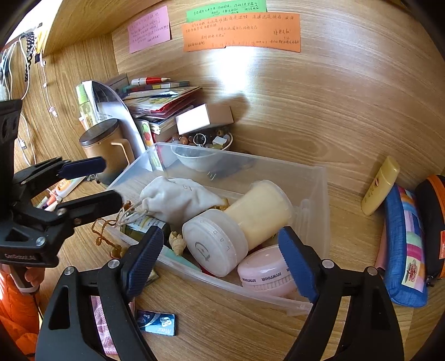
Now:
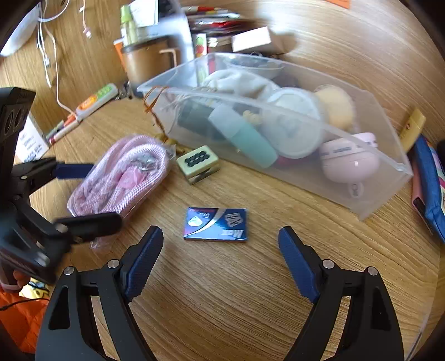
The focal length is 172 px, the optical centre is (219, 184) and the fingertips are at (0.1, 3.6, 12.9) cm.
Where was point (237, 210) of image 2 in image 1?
[168, 315]
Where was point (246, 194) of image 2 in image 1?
[179, 300]
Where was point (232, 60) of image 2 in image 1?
[175, 149]
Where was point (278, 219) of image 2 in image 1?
[202, 320]
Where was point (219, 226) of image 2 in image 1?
[156, 325]
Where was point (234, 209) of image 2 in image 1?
[165, 314]
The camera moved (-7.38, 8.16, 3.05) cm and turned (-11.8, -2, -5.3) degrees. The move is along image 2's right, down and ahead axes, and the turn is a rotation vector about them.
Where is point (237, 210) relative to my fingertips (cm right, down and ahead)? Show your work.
In image 1: (168, 315)
Lens distortion: too large to triangulate
Depth ≈ 13.4 cm
Right of the camera = (x - centre x) * depth / focal length = (237 - 219) * 13.4 / 172 = 1.4 cm
Down from the camera = (y - centre y) * depth / focal length = (210 - 184) * 13.4 / 172 = 2.0 cm
From the fingertips = (right, down, depth) - fingertips = (1.4, 2.0, 13.4) - (0.1, 3.6, 12.9) = (1.3, -1.6, 0.5) cm
Would closing now pinch that exact spot? maybe
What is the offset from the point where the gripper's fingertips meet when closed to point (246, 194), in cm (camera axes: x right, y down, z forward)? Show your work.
In image 1: (179, 300)
Lens distortion: too large to triangulate
Depth ≈ 15.1 cm
Right of the camera = (x - centre x) * depth / focal length = (246 - 219) * 15.1 / 172 = 2.4 cm
Down from the camera = (y - centre y) * depth / focal length = (194 - 184) * 15.1 / 172 = 0.9 cm
From the fingertips = (right, down, depth) - fingertips = (2.4, 0.9, 15.1) - (0.1, 3.6, 12.9) = (2.3, -2.7, 2.2) cm
Would closing now pinch that exact spot? no
